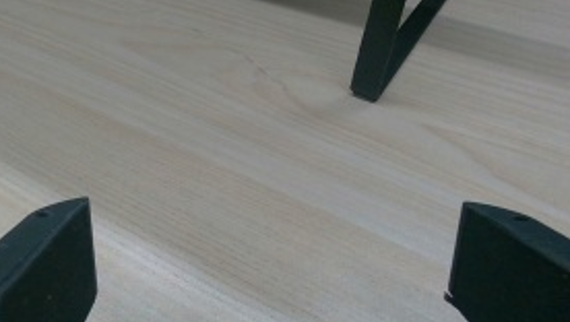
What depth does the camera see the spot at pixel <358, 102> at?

About 278 millimeters.

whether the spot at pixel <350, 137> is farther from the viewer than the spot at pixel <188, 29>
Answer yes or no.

No.

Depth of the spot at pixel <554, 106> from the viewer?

About 297 millimeters.

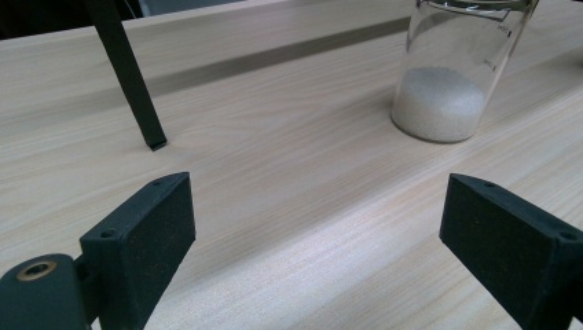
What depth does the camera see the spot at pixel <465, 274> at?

About 157 millimeters.

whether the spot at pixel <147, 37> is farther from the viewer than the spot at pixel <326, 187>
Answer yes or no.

Yes.

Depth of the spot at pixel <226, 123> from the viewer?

About 271 millimeters.

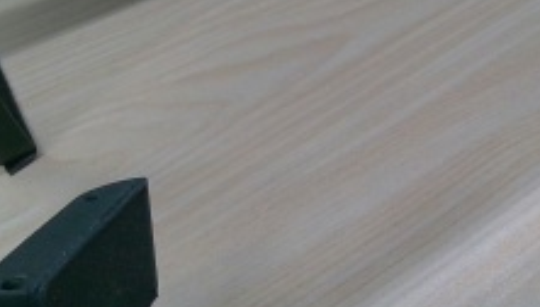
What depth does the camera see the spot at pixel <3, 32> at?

About 303 millimeters.

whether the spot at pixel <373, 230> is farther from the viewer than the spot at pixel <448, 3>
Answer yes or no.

No.

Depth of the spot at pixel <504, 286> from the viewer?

About 150 millimeters.

